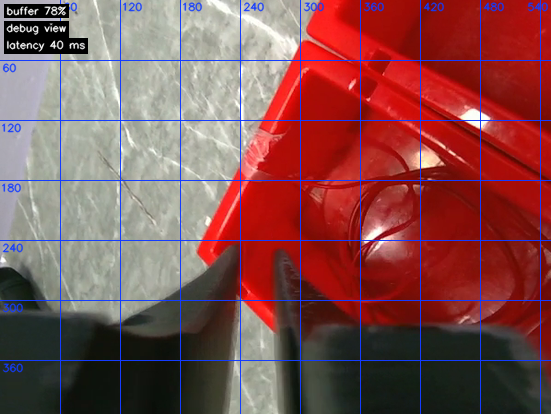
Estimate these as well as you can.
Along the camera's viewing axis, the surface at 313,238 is 24.4 cm out.
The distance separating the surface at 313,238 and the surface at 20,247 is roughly 45.1 cm.
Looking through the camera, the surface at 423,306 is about 21.2 cm away.
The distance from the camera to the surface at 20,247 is 48.8 cm.
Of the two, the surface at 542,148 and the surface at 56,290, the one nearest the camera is the surface at 542,148.
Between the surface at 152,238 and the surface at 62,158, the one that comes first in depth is the surface at 152,238.
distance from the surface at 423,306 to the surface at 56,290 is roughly 43.9 cm
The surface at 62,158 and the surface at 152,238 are 16.3 cm apart.
